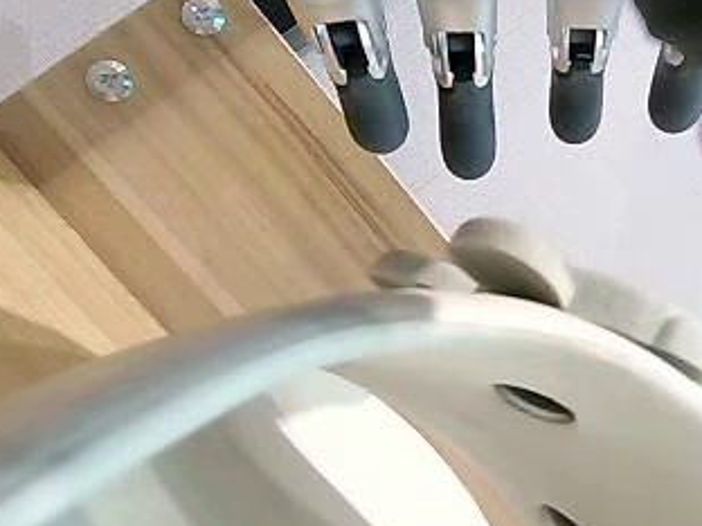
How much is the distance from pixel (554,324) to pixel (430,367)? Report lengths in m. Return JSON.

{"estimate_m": 0.020}

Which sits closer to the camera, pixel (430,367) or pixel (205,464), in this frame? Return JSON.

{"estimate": "pixel (430,367)"}

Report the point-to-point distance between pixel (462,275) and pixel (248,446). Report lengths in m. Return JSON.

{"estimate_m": 0.077}

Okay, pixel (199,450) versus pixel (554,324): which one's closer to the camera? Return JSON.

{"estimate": "pixel (554,324)"}

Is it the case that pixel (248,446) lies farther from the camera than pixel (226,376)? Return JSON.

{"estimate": true}

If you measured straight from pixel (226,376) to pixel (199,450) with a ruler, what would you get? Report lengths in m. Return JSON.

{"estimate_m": 0.080}

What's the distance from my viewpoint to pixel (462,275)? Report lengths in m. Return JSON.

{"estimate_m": 0.092}

